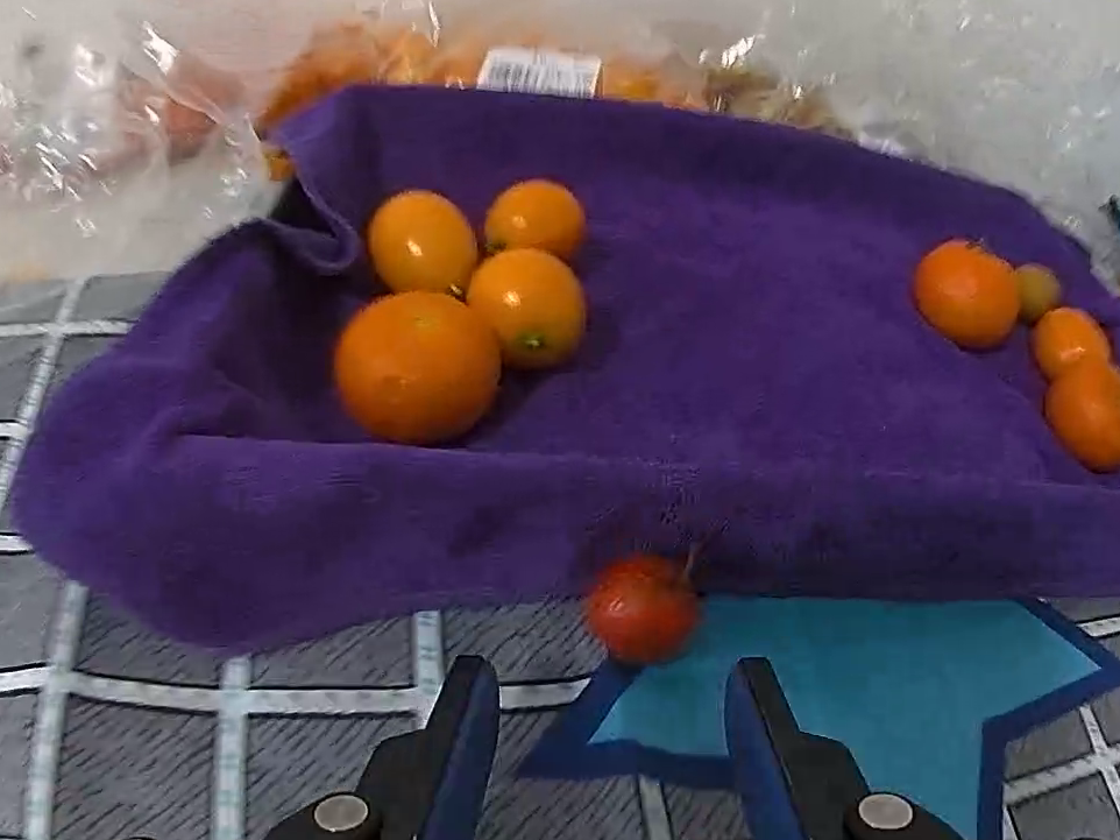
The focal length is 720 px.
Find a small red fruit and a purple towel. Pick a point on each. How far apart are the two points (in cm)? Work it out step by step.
Small red fruit: at (642, 607), depth ≈ 14.1 cm
Purple towel: at (741, 432), depth ≈ 19.6 cm
Difference in the image plane ≈ 4.9 cm
Depth difference = 19.6 − 14.1 = 5.5 cm
Straight-line distance = √(difference in the image plane² + depth difference²) = √(4.9² + 5.5²) = 7.4 cm
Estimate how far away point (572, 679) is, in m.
0.147
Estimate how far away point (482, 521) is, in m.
0.136
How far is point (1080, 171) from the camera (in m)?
0.369
